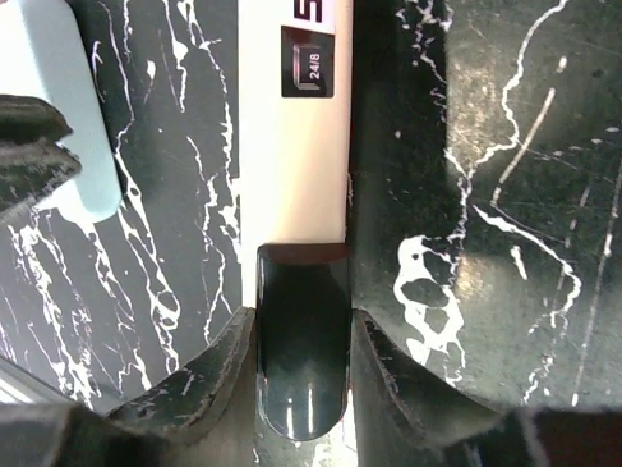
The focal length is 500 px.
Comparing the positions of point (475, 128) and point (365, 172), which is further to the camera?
point (365, 172)

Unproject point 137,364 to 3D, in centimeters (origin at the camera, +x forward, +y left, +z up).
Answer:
(32.3, 11.3, -8.5)

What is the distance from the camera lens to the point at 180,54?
0.674ft

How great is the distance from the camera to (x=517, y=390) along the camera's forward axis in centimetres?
16.7

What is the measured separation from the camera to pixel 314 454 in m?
0.24

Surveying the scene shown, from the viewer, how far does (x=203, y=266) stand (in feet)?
0.80

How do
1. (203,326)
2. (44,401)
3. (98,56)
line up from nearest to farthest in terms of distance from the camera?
(98,56) → (203,326) → (44,401)

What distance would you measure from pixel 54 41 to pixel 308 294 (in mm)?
178

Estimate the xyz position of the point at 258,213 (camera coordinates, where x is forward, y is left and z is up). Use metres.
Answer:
(0.135, 0.014, 0.005)

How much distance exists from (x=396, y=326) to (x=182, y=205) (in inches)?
4.60

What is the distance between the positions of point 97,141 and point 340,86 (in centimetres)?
16.4

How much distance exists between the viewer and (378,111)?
16.3 cm

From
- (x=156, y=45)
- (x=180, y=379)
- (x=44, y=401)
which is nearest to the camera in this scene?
(x=180, y=379)

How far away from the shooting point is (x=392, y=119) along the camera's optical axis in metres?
0.16

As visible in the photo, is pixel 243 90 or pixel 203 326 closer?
pixel 243 90

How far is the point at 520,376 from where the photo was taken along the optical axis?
0.541ft

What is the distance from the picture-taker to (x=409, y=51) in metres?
0.15

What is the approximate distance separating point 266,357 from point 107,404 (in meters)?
0.29

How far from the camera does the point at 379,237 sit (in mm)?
179

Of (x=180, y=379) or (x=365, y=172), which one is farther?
(x=365, y=172)

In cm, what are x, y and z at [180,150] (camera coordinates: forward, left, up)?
(22.6, 5.8, 3.7)

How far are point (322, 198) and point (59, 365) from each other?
0.36 metres
